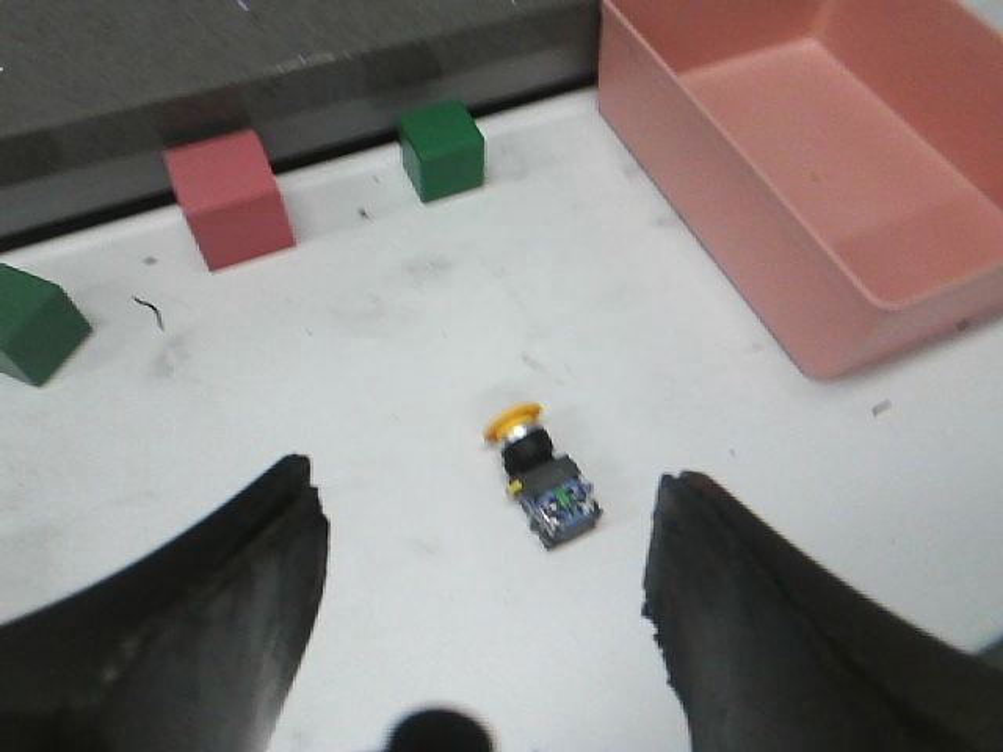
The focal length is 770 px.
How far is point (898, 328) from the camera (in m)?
0.428
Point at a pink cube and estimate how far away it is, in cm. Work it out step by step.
Position in the image: (228, 195)
Edges: (211, 140), (249, 259)
Size in pixels = sqrt((249 - 211)^2 + (259 - 140)^2) = 125 px
Actual size: about 7.9 cm
Depth = focal length * actual size / size in pixels = 770 * 7.9 / 125 = 48.7 cm
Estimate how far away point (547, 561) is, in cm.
41.8
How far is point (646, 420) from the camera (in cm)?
46.5
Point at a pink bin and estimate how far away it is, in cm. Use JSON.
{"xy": [820, 137], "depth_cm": 59.9}
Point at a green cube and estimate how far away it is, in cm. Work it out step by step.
Position in the image: (43, 328)
Edges: (45, 281), (45, 381)
Size in pixels = 381 - 281 = 100 px
Actual size: about 6.2 cm
Depth = focal length * actual size / size in pixels = 770 * 6.2 / 100 = 47.7 cm
